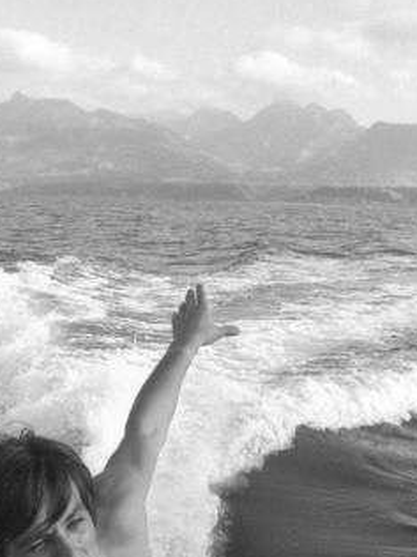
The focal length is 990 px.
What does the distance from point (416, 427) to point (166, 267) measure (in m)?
12.9

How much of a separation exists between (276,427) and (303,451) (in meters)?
0.48

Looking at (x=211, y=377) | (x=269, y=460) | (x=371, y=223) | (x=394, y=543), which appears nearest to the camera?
(x=394, y=543)

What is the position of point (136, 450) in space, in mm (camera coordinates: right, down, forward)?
(-231, 554, 3156)

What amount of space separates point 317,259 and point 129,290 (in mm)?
8898

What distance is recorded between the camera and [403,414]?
10121 mm

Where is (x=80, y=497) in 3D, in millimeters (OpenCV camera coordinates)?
(-341, 583, 2576)

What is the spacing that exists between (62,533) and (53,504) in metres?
0.08

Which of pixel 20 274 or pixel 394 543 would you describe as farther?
pixel 20 274

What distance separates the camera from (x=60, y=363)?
10.4 meters

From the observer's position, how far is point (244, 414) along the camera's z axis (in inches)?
365

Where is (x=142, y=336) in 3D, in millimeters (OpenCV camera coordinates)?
(-850, 748, 12659)

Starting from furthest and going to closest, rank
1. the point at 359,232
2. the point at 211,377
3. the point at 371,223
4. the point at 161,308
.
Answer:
the point at 371,223 > the point at 359,232 > the point at 161,308 > the point at 211,377

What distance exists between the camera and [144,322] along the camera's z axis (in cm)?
1395

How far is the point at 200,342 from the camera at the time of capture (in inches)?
141

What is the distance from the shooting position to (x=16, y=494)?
2432mm

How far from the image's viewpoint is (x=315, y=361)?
1184cm

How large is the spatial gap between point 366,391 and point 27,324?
486 centimetres

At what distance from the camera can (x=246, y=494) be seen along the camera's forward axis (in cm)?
753

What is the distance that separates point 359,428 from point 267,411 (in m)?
0.91

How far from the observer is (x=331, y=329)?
14.0m

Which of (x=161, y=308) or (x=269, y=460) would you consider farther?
(x=161, y=308)

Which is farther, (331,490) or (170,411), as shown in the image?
(331,490)
